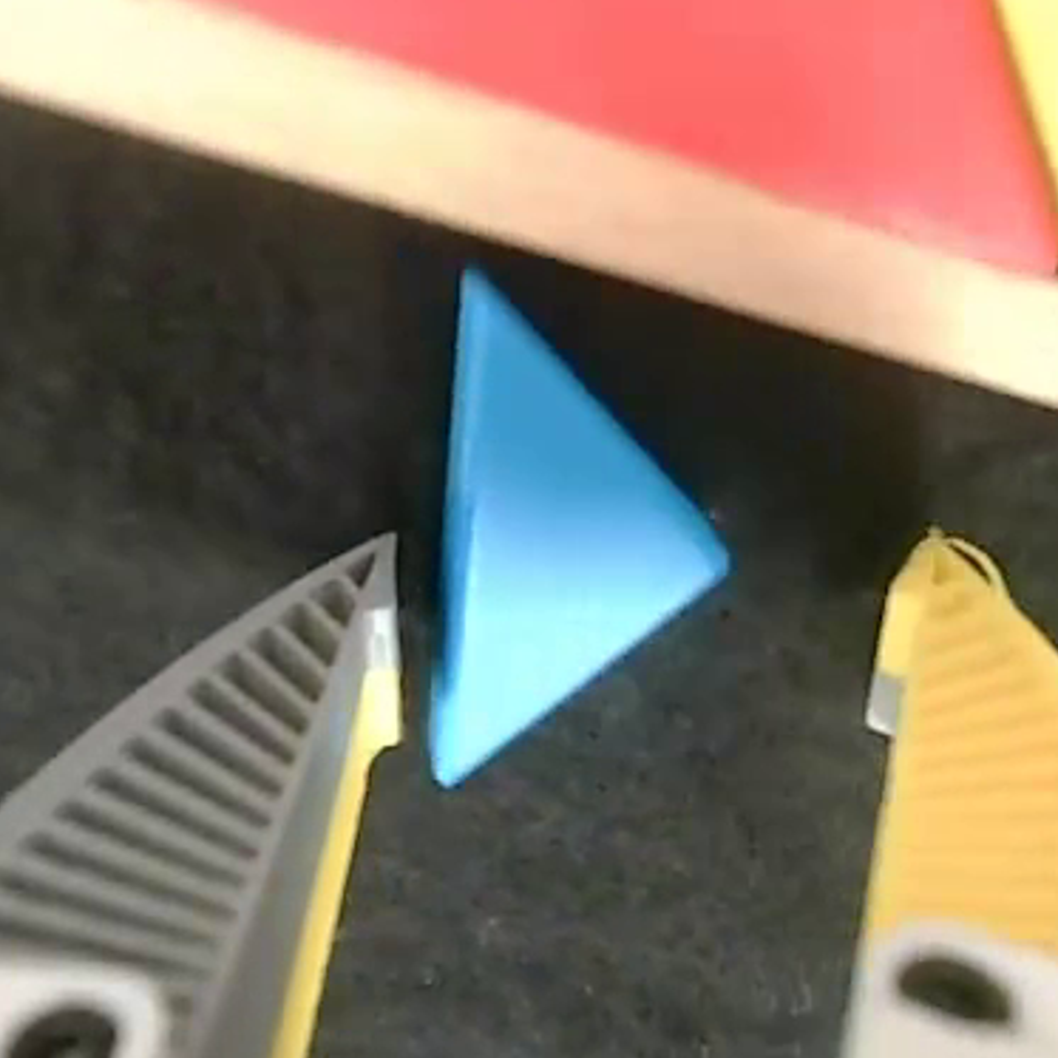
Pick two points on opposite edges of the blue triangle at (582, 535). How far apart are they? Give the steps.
Physical size ~ 2.5 cm
Edge pixels: (446, 526), (721, 545)
Apparent size = sqrt((721 - 446)**2 + (545 - 526)**2) = 276 px
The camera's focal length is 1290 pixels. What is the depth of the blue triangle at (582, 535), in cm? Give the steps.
Distance = focal length * physical size / apparent size = 1290 * 2.5 / 276 = 11.7 cm
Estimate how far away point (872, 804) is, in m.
0.134
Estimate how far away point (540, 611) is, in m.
0.115
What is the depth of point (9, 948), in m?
0.076
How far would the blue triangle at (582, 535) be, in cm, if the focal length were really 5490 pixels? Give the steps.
Distance = focal length * physical size / apparent size = 5490 * 2.5 / 276 = 49.7 cm
